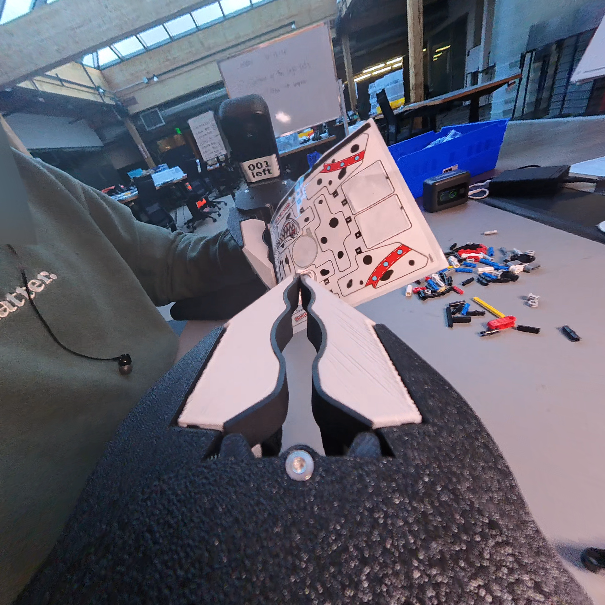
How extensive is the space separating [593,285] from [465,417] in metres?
0.321

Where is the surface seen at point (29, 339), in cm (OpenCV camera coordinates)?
(-23.2, 3.2, 21.5)

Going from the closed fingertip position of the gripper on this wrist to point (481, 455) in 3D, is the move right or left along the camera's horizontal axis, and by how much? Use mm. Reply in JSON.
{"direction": "right", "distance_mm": 40}

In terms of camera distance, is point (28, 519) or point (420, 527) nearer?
point (420, 527)

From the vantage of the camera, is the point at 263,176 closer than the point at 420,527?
No

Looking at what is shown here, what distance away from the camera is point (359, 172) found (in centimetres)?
15.5

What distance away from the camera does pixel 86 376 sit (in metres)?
0.238

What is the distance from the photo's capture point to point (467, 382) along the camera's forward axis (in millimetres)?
214

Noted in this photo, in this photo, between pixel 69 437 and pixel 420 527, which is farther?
pixel 69 437

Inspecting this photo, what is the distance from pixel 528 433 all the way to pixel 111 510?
232mm

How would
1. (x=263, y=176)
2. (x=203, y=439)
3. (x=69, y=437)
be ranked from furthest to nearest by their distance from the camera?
(x=263, y=176) > (x=69, y=437) > (x=203, y=439)

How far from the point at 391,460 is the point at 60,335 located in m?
0.308

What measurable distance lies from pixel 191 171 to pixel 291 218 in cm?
499.2

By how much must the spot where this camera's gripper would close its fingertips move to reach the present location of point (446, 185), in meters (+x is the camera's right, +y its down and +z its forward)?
(0.276, -0.210, 0.334)

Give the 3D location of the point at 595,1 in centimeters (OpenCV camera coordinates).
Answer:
(346.6, -356.7, 300.4)

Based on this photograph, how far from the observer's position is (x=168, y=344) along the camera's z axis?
0.359m

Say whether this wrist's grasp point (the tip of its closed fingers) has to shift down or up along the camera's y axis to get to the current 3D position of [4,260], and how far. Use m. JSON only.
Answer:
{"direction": "up", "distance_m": 0.023}

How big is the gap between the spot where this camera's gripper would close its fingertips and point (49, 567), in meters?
0.132

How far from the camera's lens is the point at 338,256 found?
161 mm

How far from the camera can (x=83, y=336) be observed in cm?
25.8

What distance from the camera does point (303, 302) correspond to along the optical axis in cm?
12.8

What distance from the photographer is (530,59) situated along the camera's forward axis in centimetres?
388.8

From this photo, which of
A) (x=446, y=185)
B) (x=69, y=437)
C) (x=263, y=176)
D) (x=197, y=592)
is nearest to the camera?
(x=197, y=592)

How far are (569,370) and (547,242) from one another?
0.222 meters

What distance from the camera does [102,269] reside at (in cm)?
31.8

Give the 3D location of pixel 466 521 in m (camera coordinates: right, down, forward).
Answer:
(0.029, 0.038, 0.044)

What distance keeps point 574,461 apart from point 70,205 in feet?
1.690
